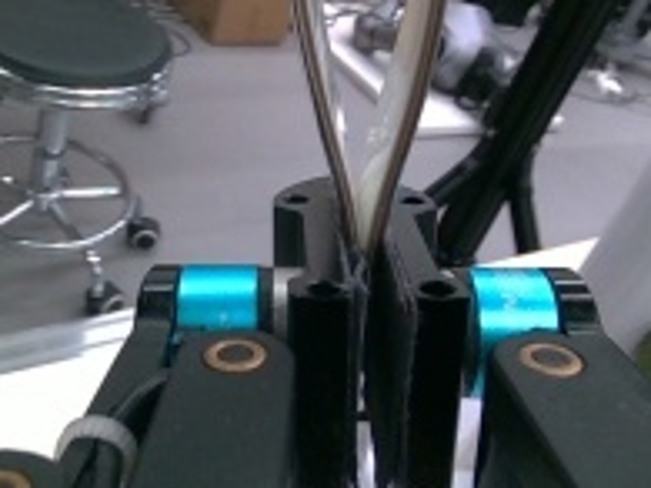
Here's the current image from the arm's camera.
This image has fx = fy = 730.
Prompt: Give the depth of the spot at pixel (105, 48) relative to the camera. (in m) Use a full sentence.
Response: The spot at pixel (105, 48) appears at a camera distance of 0.994 m.

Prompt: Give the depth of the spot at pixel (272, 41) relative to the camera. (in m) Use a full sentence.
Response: The spot at pixel (272, 41) appears at a camera distance of 2.288 m.

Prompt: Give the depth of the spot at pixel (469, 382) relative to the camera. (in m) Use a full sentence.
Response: The spot at pixel (469, 382) appears at a camera distance of 0.086 m.

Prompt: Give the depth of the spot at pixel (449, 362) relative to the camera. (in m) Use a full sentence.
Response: The spot at pixel (449, 362) appears at a camera distance of 0.084 m.

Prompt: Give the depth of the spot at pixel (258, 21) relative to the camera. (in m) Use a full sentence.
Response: The spot at pixel (258, 21) appears at a camera distance of 2.207 m.

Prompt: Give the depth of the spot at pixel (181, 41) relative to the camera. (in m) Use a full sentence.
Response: The spot at pixel (181, 41) appears at a camera distance of 2.130 m.

